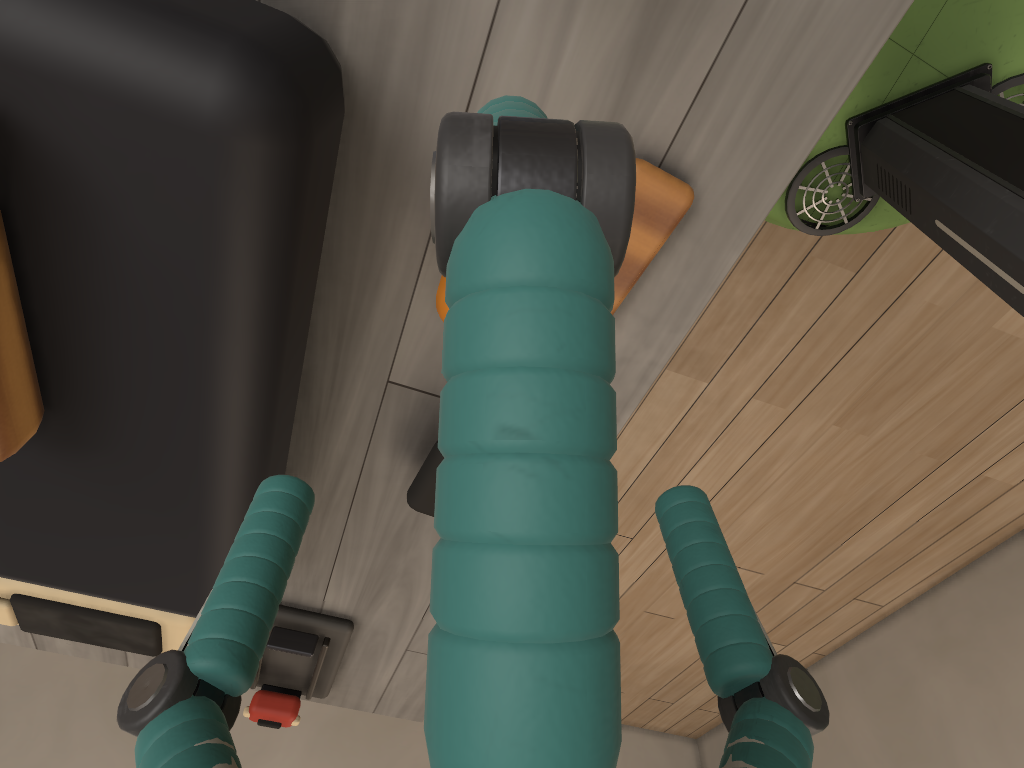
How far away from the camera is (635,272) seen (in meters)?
0.378

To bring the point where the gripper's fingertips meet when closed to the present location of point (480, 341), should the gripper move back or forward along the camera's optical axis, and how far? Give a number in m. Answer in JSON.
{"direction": "back", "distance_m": 0.090}

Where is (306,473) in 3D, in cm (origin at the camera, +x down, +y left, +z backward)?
(8.5, 19.5, -54.6)

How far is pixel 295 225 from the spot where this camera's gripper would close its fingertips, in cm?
20.6

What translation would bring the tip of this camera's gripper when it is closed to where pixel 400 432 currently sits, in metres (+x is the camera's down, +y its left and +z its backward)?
(0.038, 0.094, -0.375)

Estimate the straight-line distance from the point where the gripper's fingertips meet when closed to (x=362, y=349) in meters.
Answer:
0.340

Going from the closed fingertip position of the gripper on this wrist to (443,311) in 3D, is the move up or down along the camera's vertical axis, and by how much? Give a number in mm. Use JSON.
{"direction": "up", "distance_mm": 49}

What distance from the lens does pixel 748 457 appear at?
5.116 ft

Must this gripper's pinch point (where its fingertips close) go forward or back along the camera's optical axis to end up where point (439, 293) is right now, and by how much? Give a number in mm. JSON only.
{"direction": "forward", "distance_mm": 214}

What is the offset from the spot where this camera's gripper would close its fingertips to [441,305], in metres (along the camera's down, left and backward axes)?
(-0.052, 0.038, -0.215)

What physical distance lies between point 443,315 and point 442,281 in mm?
21

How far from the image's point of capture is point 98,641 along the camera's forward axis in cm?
68.8

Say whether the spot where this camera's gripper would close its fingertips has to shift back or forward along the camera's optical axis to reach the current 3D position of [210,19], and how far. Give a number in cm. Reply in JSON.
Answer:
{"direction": "forward", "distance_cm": 10.6}

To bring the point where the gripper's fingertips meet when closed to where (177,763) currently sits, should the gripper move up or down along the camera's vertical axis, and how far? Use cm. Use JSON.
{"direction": "down", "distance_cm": 5.3}

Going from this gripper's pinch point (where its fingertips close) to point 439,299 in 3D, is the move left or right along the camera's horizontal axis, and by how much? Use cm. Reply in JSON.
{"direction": "left", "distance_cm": 3.9}

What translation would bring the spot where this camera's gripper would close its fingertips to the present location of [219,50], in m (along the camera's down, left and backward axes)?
(-0.138, 0.112, -0.098)

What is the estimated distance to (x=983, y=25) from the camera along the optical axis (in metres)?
0.722

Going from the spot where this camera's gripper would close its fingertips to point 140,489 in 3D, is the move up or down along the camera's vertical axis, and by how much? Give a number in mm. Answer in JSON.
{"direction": "down", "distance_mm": 65}
